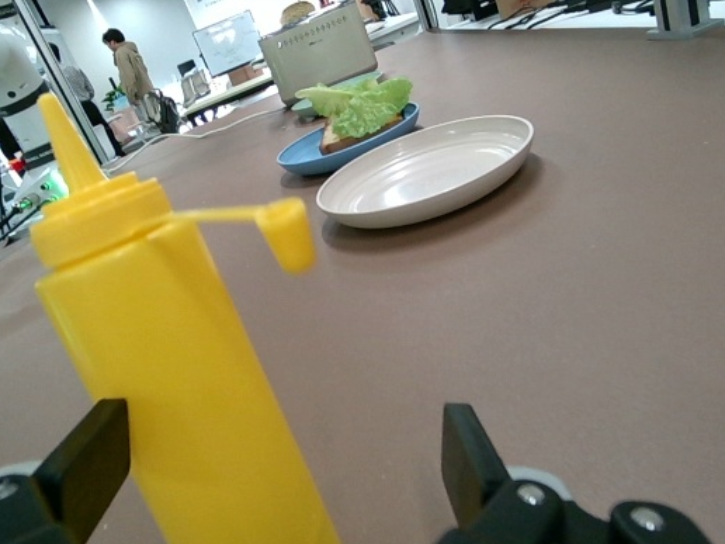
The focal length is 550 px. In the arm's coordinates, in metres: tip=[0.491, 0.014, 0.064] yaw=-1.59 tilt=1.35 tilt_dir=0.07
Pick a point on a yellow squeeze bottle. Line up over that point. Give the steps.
Yellow squeeze bottle: pixel (134, 295)
Where the gripper would land: (290, 415)
Offset right in the picture ≈ -0.012 m
Offset up in the picture ≈ -0.021 m (as if seen from straight overhead; perspective puts the point's pixel above the landing spot)
Picture right, in the arm's axes = (cos(yaw), sin(yaw)) = (cos(-1.59), sin(-1.59)) = (-0.019, -1.000)
Picture up, in the arm's axes = (-sin(yaw), cos(yaw)) = (1.000, -0.019)
Move = offset right × picture right + offset up × picture up = -0.012 × (-0.019, -1.000) + (-0.021) × (1.000, -0.019) = (-0.021, 0.012) m
Goal = tip + move = (0.491, 0.014) + (-0.021, 0.012) = (0.470, 0.026) m
Length of the move = √((-0.021)² + 0.012²) = 0.024 m
Lined up before the move (within 0.02 m)? 0.024 ≥ 0.02, so no
